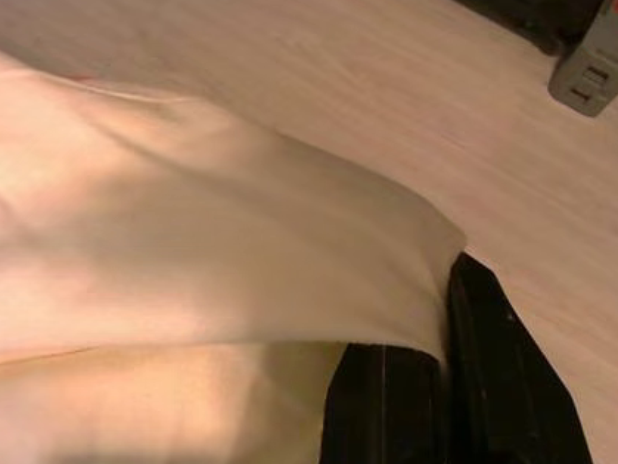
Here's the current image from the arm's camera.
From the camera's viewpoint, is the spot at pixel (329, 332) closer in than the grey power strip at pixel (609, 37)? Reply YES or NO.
YES
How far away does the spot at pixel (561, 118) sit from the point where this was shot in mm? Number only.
786
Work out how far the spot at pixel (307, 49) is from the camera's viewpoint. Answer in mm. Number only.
824
